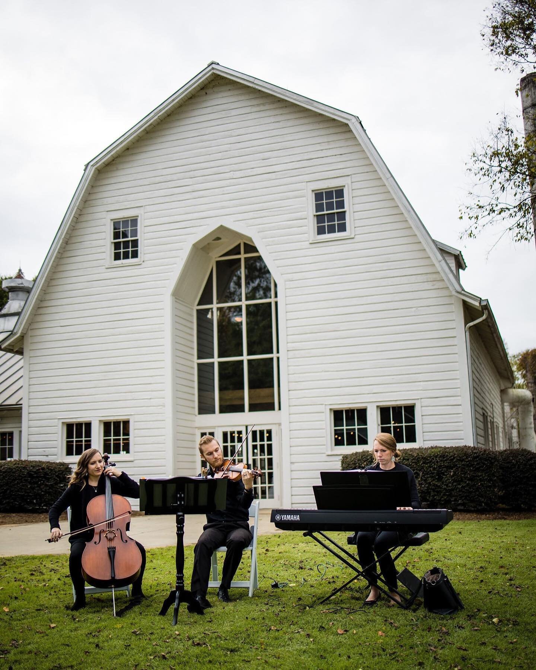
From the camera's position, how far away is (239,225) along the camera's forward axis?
1548 centimetres

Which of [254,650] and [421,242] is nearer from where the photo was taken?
[254,650]

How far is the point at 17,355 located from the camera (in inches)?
808

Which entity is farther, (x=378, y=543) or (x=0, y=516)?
(x=0, y=516)

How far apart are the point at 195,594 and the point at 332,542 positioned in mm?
1273

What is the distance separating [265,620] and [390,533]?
4.28 feet

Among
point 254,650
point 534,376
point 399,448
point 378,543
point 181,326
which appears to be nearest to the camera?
point 254,650

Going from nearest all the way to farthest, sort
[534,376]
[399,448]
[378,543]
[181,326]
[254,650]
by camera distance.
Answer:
[254,650], [378,543], [399,448], [181,326], [534,376]

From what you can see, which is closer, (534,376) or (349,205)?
(349,205)

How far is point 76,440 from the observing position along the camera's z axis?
53.3ft

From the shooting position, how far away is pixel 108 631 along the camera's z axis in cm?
527

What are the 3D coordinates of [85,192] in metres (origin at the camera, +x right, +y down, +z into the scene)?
(-4.49, -3.50, 16.61)

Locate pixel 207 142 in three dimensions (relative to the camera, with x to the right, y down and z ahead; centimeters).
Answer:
(-144, -457, 1602)

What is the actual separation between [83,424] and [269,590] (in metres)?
10.6

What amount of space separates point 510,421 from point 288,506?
96.0ft

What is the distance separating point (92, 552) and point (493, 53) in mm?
10209

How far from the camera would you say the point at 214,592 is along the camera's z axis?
6.52 m

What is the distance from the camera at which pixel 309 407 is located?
14461 millimetres

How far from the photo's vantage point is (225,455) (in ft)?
53.8

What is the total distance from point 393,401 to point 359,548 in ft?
26.7

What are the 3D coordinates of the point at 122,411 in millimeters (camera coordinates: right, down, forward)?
(-3376, 1777, 15727)

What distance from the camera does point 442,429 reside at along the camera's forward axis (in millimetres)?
13578

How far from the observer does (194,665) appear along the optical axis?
4473 millimetres
